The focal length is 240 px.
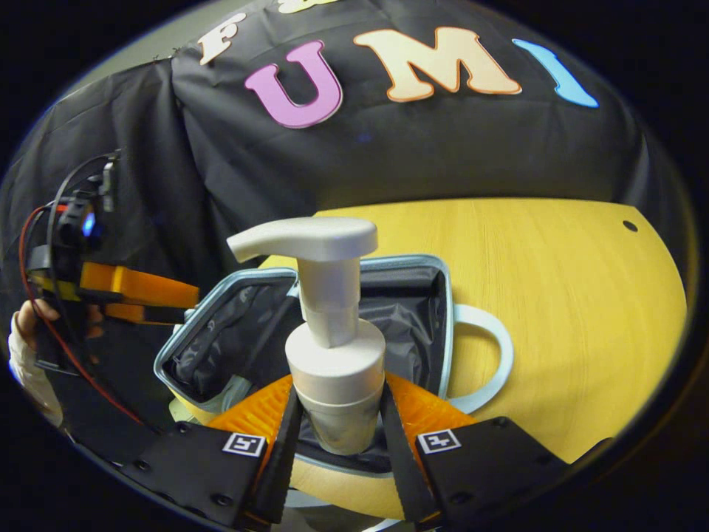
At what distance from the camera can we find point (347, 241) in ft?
0.23

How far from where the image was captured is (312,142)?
61.2 centimetres

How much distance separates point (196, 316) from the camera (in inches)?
15.07

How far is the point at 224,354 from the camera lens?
313 millimetres

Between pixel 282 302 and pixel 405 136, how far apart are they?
547 millimetres

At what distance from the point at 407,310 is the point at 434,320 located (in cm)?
5.4

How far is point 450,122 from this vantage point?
17.92 inches

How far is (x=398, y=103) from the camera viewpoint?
0.46 m

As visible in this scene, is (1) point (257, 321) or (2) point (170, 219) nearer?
(1) point (257, 321)

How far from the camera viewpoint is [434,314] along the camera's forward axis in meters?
0.30

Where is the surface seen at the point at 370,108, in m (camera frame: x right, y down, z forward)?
(0.050, -0.473, 0.490)

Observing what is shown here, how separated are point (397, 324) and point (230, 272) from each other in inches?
34.70

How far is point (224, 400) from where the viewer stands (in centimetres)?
20.5

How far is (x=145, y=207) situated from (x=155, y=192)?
76 mm

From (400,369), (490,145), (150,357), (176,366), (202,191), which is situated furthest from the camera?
(202,191)

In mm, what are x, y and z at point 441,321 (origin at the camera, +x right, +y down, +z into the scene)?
(103, 73, 256)

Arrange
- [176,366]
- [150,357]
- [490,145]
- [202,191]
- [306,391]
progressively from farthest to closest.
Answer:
1. [202,191]
2. [150,357]
3. [490,145]
4. [176,366]
5. [306,391]

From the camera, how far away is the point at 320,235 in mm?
69

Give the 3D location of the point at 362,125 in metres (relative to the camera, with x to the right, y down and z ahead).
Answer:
(0.030, -0.432, 0.536)

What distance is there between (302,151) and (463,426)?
773mm

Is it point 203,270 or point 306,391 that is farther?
point 203,270

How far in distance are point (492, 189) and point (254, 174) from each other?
78.8cm
